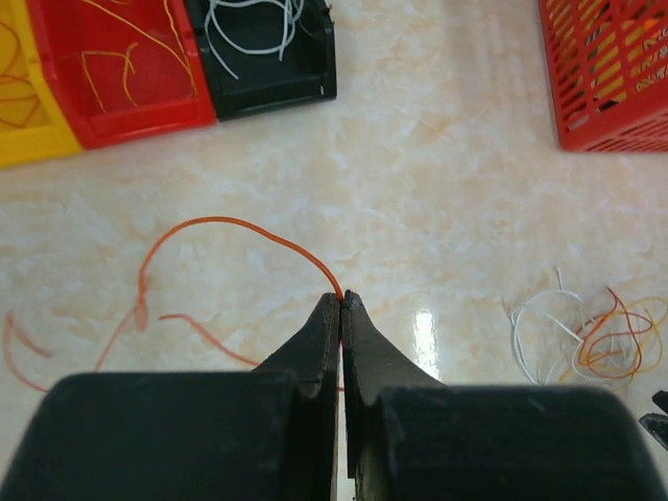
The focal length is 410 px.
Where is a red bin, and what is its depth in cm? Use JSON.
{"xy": [121, 63], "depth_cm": 40.2}
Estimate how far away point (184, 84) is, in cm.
40.8
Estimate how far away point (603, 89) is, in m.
0.394
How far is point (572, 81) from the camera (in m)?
0.439
